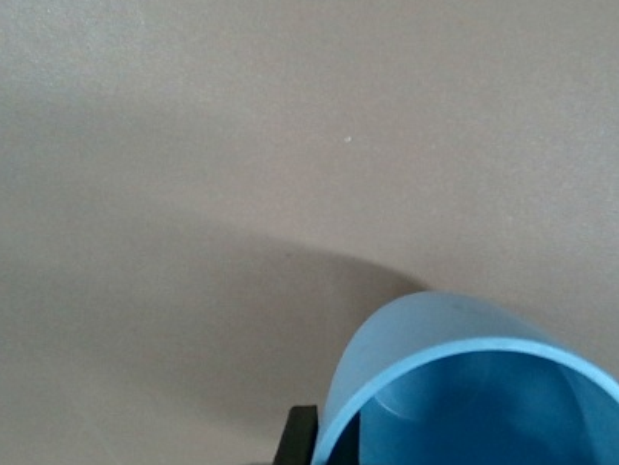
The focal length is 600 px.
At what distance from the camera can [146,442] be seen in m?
0.236

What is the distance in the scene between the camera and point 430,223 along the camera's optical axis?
0.709 feet

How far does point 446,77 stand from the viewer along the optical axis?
0.209 meters

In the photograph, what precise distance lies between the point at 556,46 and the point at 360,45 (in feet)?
0.229

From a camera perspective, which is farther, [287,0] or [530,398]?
[287,0]

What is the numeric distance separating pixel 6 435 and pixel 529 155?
226 millimetres

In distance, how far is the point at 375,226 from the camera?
0.715 ft

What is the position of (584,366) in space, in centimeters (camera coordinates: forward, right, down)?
(11.8, 5.7, 2.8)

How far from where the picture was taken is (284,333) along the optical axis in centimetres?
22.6

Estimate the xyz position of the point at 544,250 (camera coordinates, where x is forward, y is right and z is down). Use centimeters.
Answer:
(21.4, 8.7, 0.7)

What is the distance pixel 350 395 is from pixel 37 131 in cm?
16.0

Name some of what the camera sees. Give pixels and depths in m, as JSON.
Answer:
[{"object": "light-blue cup", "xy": [509, 450], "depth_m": 0.185}]

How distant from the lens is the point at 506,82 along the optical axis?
0.680 ft

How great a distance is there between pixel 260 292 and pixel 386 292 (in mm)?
47

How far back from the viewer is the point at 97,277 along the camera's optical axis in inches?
8.98

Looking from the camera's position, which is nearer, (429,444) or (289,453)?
(289,453)

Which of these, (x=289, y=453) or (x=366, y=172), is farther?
(x=366, y=172)

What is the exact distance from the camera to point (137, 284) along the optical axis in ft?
0.746
